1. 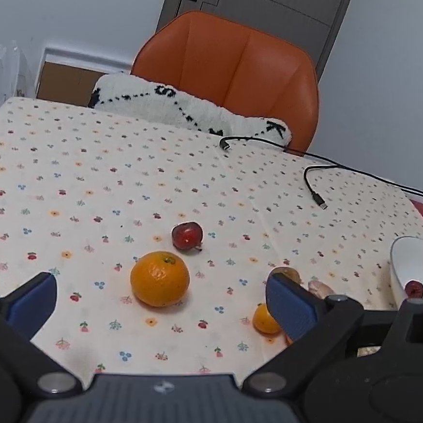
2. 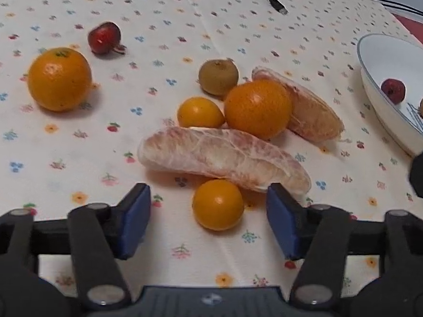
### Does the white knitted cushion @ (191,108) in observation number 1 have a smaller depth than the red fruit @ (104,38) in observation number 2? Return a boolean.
false

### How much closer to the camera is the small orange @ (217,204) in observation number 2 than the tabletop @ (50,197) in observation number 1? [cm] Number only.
15.0

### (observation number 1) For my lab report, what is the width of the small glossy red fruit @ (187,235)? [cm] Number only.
2.6

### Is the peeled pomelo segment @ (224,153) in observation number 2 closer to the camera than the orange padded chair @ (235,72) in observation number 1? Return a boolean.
true

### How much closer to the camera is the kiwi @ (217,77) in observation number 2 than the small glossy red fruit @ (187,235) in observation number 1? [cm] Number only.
5.0

